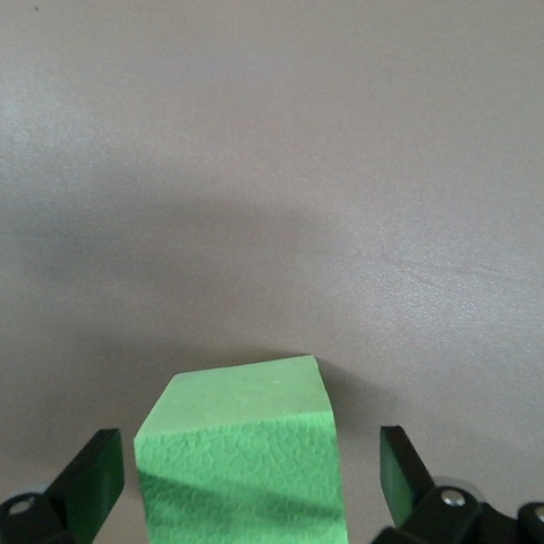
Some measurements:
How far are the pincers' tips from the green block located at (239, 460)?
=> 1.4 inches
